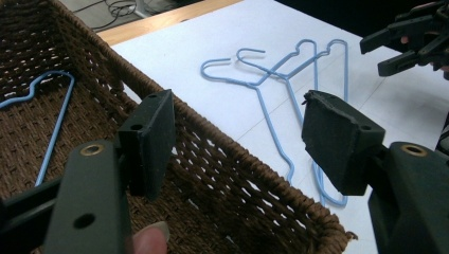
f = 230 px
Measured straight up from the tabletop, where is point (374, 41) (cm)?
7.7
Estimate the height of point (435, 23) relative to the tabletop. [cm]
11.9
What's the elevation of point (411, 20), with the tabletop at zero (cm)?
11.3
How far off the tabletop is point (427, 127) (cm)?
0.0
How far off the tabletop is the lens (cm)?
23.5
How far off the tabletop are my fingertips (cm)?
15.7
